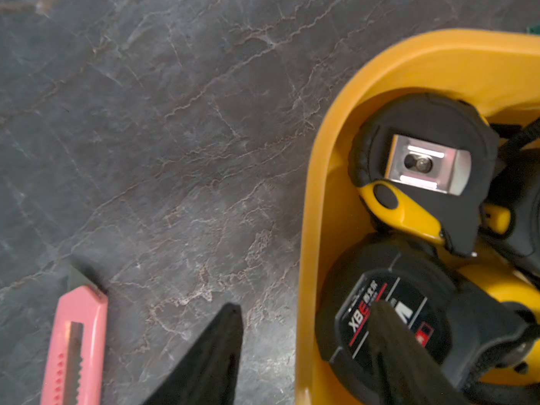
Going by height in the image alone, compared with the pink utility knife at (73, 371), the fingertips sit higher.
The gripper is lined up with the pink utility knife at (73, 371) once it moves 0.121 meters to the left and 0.062 meters down.
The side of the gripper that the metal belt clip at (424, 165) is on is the right.
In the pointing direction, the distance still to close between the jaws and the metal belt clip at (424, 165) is 0.039 meters.
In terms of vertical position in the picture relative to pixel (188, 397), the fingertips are further up.
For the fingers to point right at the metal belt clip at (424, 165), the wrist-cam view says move up.
